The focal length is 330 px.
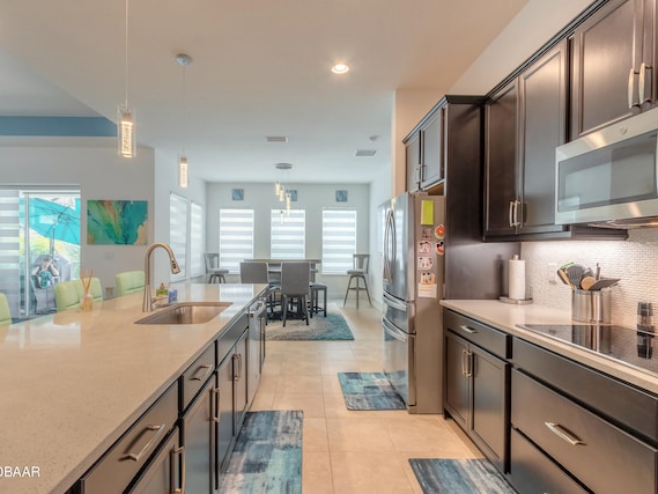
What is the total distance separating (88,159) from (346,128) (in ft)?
12.8

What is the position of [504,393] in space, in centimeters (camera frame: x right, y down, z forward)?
(90, 75, 174)

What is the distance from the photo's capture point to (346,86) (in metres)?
3.13

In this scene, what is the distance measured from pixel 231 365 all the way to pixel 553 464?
154cm

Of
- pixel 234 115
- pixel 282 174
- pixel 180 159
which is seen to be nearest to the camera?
pixel 180 159

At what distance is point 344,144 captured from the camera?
4.87 metres

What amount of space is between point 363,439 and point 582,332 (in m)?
1.42

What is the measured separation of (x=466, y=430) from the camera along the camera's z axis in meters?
2.13

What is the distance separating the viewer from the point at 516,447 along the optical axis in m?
1.65

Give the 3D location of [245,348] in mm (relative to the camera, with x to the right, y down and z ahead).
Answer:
(-563, 684, 2220)

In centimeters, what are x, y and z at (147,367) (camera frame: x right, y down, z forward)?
(-56, 37, 101)

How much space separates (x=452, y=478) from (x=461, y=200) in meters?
1.73

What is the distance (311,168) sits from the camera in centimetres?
632

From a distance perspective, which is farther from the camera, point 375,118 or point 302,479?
point 375,118

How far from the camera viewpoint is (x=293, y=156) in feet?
18.2

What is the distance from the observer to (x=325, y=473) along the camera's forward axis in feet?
6.03

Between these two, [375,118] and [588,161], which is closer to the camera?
[588,161]

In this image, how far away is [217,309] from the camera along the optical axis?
7.26 ft

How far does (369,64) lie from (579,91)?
1.60m

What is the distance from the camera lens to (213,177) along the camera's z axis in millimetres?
7228

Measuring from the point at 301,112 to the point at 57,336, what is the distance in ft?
10.4

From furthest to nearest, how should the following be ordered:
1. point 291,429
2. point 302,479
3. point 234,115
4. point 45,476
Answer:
point 234,115, point 291,429, point 302,479, point 45,476

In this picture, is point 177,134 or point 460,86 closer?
point 460,86
